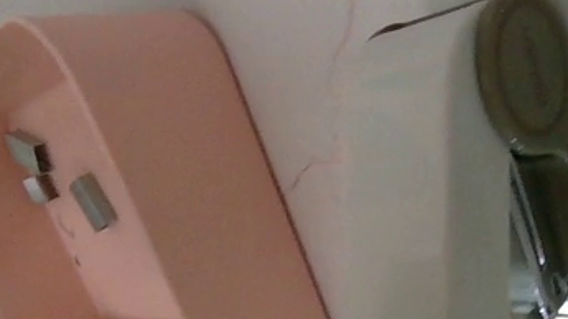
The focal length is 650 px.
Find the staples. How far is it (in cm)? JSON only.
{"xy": [91, 201], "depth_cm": 24.3}
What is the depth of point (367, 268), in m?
0.106
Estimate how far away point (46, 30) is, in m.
0.133
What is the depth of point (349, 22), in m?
0.135
